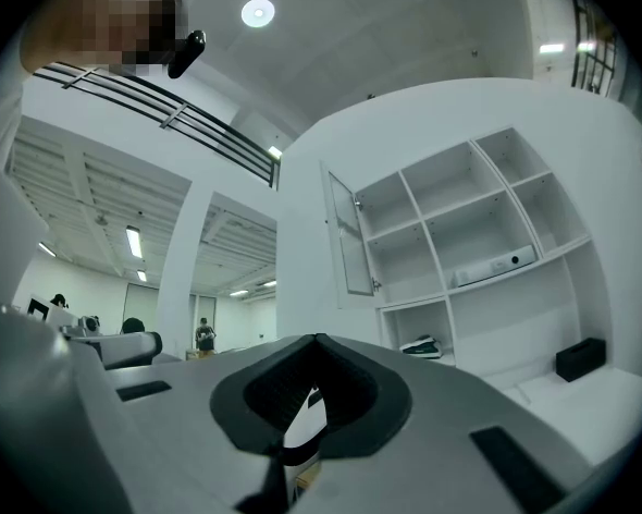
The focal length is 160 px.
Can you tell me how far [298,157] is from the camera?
1957 mm

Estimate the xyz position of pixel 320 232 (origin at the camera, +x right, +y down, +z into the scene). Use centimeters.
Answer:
(-0.4, -20.5, 136.6)

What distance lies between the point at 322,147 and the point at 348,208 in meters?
1.38

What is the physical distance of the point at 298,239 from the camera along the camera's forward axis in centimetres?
152.4

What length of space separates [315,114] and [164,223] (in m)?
4.39

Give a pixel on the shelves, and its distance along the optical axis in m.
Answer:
(466, 237), 0.696 m

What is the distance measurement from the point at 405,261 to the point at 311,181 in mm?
1251

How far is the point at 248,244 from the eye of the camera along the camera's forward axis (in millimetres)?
2688

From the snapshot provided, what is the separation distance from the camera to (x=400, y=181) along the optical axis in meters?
0.83

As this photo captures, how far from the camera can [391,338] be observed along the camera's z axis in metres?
0.68

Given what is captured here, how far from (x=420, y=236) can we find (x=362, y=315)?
561mm

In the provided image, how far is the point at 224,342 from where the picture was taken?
4.97 meters

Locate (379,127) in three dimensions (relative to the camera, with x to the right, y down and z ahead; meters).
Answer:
(0.542, -1.176, 1.236)

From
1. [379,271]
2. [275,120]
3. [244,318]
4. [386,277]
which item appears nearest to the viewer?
[379,271]

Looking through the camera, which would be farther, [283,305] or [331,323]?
[283,305]

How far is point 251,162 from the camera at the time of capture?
2040mm

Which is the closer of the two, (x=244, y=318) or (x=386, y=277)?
(x=386, y=277)

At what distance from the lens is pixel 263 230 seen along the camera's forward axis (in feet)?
7.80
